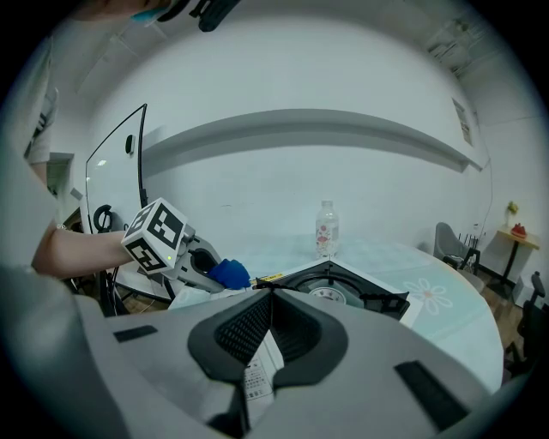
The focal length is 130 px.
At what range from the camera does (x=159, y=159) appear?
0.763 m

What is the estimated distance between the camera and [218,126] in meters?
0.631

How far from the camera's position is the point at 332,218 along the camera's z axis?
1.370ft

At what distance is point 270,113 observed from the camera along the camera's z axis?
1.904ft

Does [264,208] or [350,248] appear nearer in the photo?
[350,248]

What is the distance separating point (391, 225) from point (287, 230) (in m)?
0.819

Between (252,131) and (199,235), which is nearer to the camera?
(252,131)

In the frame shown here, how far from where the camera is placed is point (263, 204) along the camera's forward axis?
81.6 cm

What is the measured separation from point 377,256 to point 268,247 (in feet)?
1.703

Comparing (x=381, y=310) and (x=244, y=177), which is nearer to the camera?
(x=381, y=310)

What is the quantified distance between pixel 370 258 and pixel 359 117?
31.51 inches

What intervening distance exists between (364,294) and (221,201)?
0.861m

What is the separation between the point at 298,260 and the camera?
51.5 centimetres

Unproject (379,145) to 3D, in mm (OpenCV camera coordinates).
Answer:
(751, -555, 692)

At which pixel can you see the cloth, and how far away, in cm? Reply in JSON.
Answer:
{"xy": [227, 275], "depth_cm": 22.4}

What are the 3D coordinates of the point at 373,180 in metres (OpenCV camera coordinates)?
(0.685, -0.294, 0.745)

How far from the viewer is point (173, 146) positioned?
717 millimetres

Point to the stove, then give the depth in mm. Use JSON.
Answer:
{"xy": [343, 291], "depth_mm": 208}

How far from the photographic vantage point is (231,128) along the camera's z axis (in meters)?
0.678
